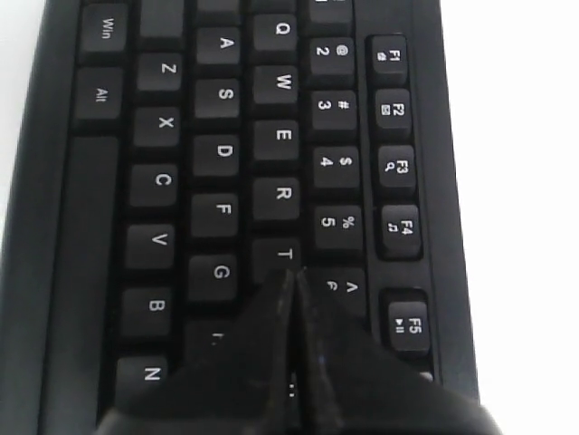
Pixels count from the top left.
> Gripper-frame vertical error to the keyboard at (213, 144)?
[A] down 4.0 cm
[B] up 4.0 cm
B
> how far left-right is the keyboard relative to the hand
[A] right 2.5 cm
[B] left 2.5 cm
B
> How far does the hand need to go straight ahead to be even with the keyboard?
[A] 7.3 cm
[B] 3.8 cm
B
